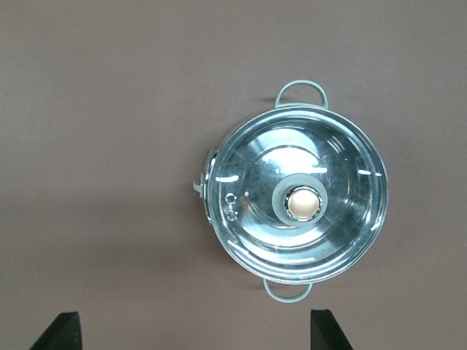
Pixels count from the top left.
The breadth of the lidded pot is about 24.4 centimeters.
